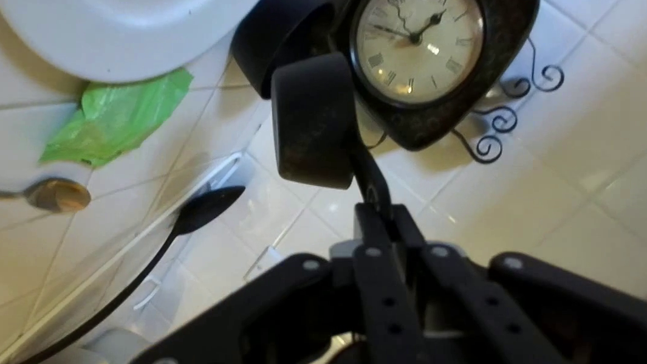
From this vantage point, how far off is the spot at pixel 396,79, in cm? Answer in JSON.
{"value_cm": 46.2}
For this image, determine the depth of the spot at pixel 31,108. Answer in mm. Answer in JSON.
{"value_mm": 256}
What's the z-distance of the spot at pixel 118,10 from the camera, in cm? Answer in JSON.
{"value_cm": 24.1}
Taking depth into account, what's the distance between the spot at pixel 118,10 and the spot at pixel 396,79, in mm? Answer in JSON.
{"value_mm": 290}
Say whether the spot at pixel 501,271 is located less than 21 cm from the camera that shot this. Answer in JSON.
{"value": true}
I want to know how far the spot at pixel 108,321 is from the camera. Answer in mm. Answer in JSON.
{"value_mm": 659}
